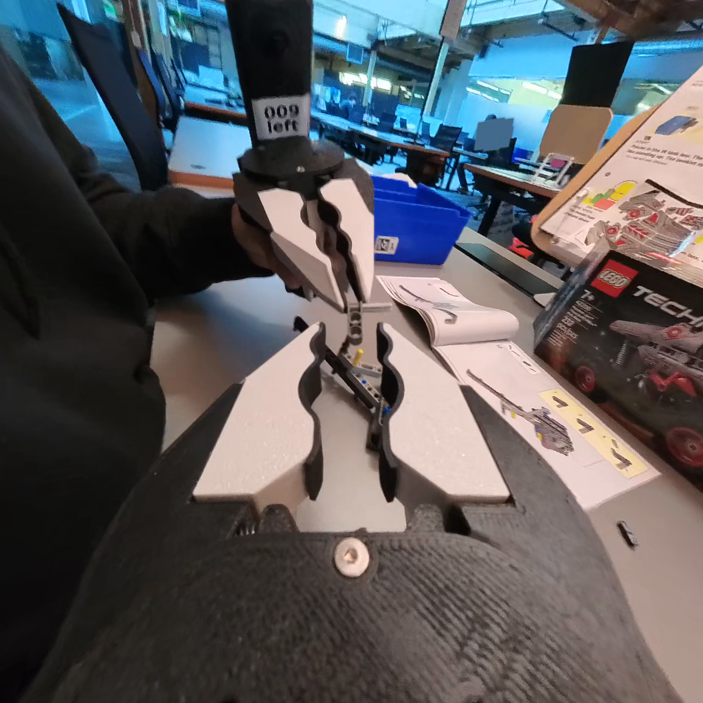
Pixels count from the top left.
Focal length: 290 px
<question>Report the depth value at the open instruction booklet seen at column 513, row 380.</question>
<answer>33.1 cm</answer>
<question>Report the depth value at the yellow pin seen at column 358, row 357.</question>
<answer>25.2 cm</answer>
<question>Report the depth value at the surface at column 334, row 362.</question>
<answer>27.0 cm</answer>
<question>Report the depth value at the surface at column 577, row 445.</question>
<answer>27.3 cm</answer>
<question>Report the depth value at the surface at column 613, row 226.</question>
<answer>40.4 cm</answer>
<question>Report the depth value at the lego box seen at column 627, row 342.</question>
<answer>29.7 cm</answer>
